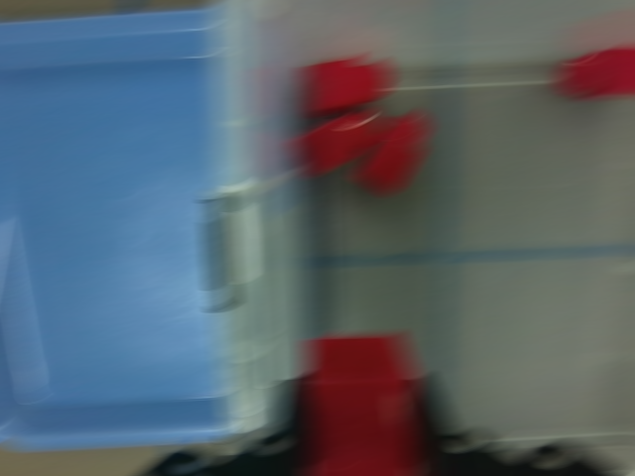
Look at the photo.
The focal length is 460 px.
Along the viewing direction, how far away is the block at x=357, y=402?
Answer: ~137 mm
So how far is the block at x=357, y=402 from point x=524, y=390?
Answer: ~327 mm
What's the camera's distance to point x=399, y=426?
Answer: ~138 mm
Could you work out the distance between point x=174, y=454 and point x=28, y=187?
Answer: ~345 mm
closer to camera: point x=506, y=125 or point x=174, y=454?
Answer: Point x=174, y=454
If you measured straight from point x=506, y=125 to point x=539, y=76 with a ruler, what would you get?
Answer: ~43 mm
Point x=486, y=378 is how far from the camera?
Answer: ~401 mm
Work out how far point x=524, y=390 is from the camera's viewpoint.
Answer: ~404 mm
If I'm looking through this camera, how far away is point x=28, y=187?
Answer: ~370 mm
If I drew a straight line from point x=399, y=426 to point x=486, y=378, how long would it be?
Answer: ~298 mm
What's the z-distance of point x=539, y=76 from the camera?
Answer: ~353 mm
